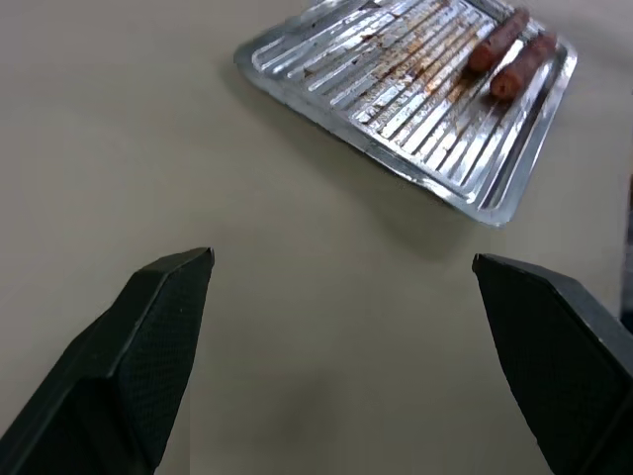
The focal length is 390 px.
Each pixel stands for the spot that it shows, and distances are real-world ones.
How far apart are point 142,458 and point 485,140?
0.216 metres

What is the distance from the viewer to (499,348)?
0.085 meters

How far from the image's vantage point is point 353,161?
17.7cm

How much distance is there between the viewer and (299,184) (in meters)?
0.163

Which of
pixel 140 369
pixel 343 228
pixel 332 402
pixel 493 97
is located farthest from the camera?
pixel 493 97

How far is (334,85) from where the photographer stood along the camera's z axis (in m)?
0.202

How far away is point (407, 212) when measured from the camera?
0.560 ft

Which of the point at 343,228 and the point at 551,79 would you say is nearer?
the point at 343,228

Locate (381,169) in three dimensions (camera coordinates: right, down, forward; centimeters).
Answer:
(3.0, -3.2, 17.9)

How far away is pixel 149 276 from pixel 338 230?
93mm

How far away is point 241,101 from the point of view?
6.92 inches

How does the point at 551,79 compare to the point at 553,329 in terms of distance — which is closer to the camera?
the point at 553,329

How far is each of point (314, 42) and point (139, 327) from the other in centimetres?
19.4

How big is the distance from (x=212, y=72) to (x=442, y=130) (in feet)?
0.400

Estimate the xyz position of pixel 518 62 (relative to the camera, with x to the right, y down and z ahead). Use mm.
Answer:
(129, -112, 245)

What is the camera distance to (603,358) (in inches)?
2.31

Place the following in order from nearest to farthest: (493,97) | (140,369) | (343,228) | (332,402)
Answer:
1. (140,369)
2. (332,402)
3. (343,228)
4. (493,97)

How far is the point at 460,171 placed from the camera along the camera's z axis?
0.196 meters

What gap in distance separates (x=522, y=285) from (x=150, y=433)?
75 millimetres

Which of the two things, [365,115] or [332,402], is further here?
[365,115]

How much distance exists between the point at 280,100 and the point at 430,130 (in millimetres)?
83

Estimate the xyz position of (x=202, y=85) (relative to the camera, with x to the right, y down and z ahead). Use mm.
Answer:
(-51, -68, 173)

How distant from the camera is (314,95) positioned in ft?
0.627
